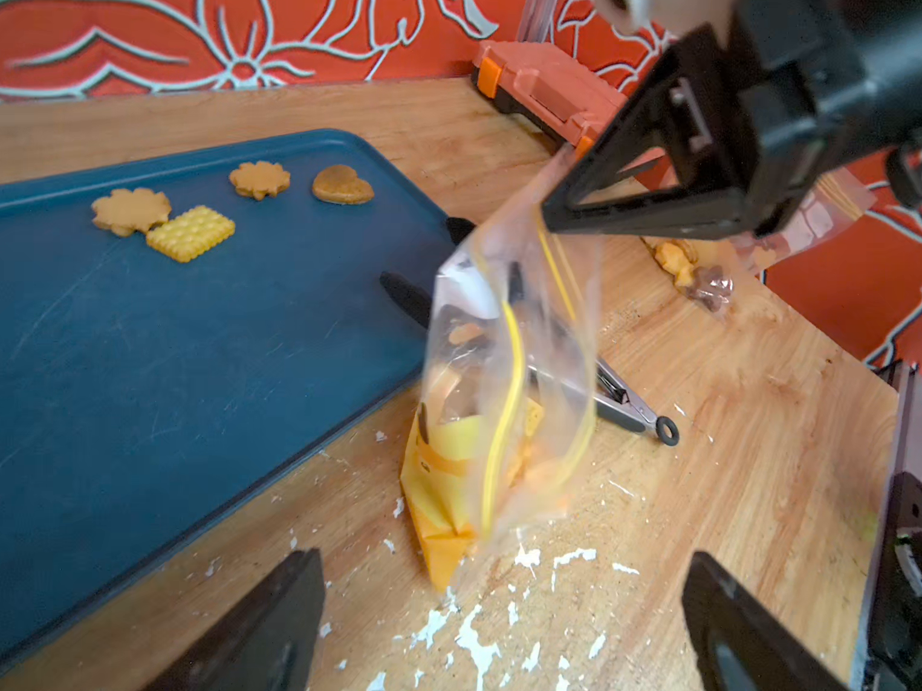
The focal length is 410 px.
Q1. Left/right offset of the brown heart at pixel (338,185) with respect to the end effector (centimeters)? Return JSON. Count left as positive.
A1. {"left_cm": 15.1}

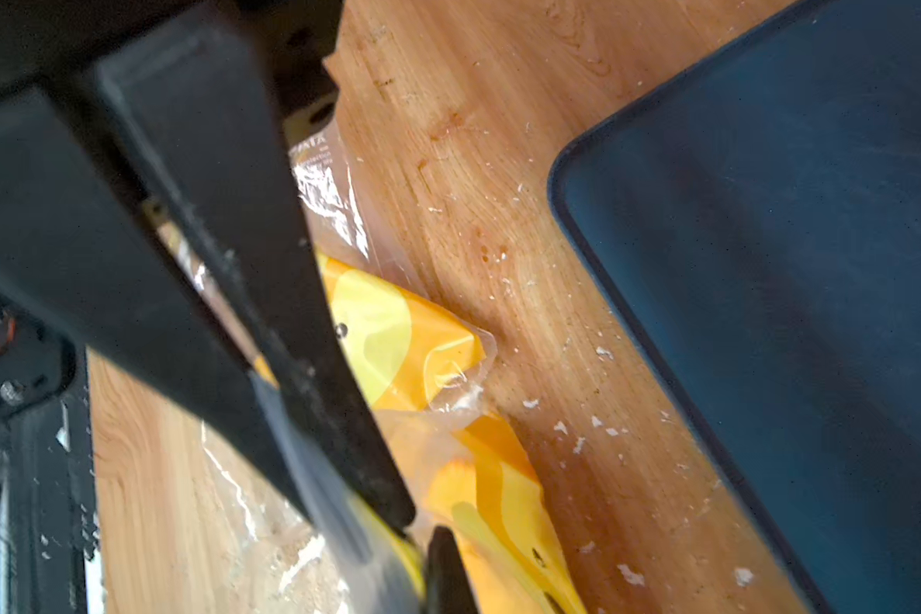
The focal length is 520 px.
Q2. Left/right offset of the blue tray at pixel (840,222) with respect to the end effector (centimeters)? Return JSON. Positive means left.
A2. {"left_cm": -20.2}

